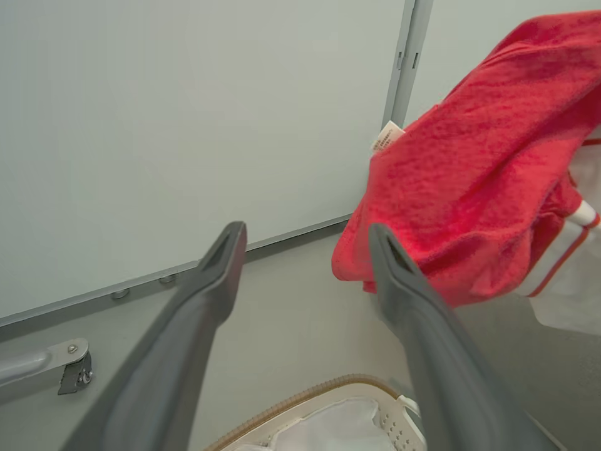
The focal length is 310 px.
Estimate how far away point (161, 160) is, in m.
0.542
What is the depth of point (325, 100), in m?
0.648
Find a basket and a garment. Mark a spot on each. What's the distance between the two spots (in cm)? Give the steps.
Basket: at (355, 386), depth ≈ 42.0 cm
Garment: at (471, 193), depth ≈ 15.8 cm
Difference in the image plane ≈ 24.9 cm
Depth difference = 42.0 − 15.8 = 26.2 cm
Distance = √(difference in the image plane² + depth difference²) = √(24.9² + 26.2²) = 36.1 cm
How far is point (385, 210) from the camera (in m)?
0.186
